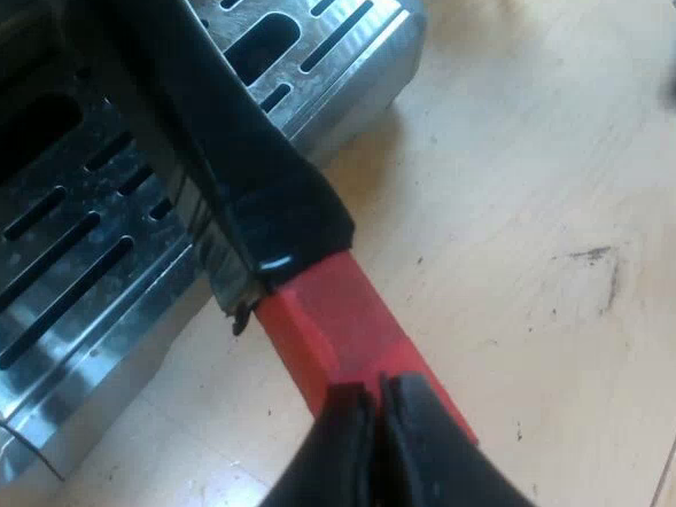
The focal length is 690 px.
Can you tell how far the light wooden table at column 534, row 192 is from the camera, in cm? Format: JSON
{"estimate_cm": 43.0}

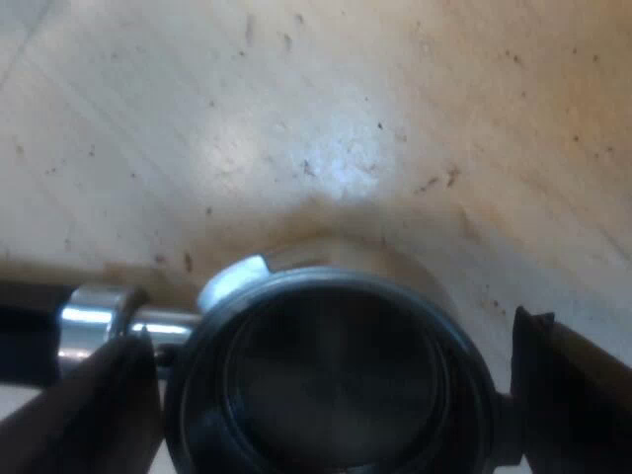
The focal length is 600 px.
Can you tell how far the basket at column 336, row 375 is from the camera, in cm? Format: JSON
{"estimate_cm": 13.0}

